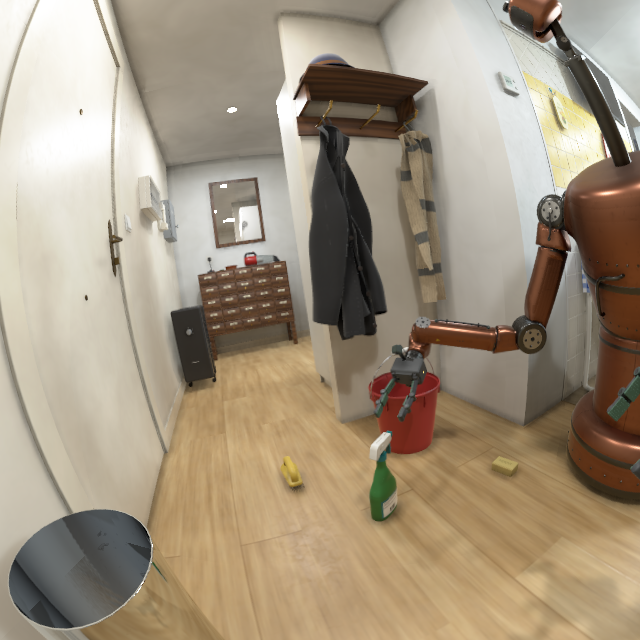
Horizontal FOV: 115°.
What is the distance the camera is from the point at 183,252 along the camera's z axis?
3186 mm

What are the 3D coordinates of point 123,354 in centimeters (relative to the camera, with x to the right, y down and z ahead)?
(-78.0, 13.7, 109.6)

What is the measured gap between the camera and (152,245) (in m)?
2.001

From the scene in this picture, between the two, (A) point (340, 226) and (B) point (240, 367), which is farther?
(B) point (240, 367)

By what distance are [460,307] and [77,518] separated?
1521 mm

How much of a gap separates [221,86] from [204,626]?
263.9 centimetres

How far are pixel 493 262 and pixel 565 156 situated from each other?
738 millimetres

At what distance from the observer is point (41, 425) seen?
42.8cm

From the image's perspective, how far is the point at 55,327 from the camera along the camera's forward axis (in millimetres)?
593

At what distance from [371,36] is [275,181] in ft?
7.407

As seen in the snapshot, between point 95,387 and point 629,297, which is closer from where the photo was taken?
point 629,297

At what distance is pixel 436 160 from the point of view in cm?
130.7

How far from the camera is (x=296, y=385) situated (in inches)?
82.68

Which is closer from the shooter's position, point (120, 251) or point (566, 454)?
point (566, 454)

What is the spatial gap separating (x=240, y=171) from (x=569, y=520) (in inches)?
151.96

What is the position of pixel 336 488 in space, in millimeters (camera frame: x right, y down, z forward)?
(57, 578, 989)

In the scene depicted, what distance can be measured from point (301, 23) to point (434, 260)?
147.1cm

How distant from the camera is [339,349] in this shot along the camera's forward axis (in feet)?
4.666

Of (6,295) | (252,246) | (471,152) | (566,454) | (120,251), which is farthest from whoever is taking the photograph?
(252,246)

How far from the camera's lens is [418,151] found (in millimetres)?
1289

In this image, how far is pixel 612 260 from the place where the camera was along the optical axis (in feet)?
1.668

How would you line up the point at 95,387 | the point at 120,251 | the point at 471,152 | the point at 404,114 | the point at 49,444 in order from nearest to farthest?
the point at 49,444 < the point at 95,387 < the point at 471,152 < the point at 120,251 < the point at 404,114

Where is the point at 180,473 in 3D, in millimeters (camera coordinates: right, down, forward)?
(-590, 649, 1151)
